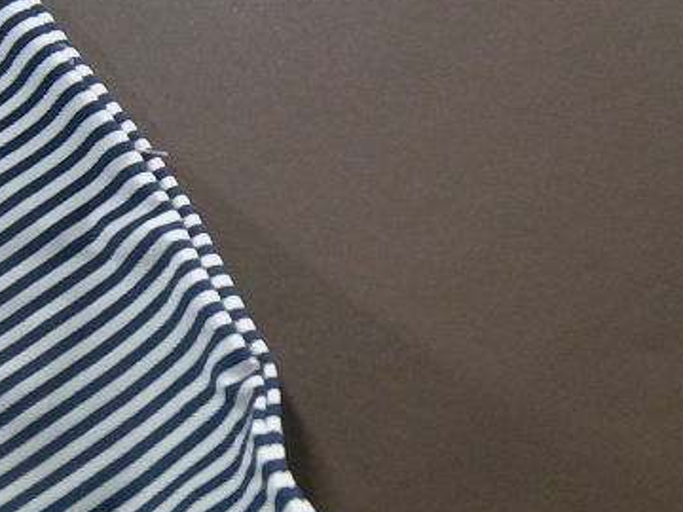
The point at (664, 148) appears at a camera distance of 8 inches.
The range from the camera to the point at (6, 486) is 8 inches.
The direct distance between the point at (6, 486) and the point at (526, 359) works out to 5 inches.
